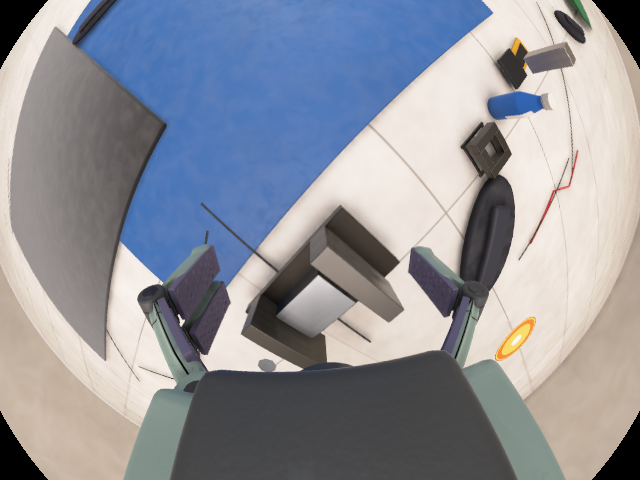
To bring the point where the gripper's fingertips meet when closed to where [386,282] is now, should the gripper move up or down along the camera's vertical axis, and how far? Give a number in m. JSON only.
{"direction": "down", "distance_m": 0.059}

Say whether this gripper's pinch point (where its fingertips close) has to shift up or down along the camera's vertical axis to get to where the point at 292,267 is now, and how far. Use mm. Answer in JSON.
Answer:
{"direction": "down", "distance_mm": 33}

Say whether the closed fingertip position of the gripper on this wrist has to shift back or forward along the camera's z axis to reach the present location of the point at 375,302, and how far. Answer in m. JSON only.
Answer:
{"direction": "forward", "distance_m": 0.178}

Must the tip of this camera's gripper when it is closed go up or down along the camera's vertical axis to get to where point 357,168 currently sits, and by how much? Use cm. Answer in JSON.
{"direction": "up", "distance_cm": 15.5}

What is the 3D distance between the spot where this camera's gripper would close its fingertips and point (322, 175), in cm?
30.6

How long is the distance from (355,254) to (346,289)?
8.0cm

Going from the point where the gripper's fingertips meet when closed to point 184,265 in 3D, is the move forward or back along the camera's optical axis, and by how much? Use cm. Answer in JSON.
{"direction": "back", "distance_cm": 3.6}

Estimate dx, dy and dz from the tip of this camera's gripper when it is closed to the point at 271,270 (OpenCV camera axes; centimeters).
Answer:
(-10.4, 4.9, 33.9)

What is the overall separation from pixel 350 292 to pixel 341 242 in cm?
8.8

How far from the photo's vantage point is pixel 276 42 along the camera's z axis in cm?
29.5

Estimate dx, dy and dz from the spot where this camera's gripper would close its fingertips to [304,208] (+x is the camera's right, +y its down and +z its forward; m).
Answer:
(-0.028, -0.079, 0.293)

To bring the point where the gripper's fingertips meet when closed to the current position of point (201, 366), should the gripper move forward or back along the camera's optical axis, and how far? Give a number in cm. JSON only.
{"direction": "back", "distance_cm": 8.2}

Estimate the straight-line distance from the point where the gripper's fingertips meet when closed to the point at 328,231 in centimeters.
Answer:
21.7

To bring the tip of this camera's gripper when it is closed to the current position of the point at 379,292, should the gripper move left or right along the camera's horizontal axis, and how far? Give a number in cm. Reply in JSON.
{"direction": "right", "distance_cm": 8.9}

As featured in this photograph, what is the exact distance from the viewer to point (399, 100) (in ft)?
1.151

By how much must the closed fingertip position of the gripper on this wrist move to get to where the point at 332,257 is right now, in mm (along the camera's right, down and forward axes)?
(19, 5, 150)

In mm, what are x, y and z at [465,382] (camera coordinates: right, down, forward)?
(15, 15, 16)

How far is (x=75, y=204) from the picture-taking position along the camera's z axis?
365mm

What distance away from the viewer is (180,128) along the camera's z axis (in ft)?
1.134

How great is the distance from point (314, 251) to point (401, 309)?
166 millimetres
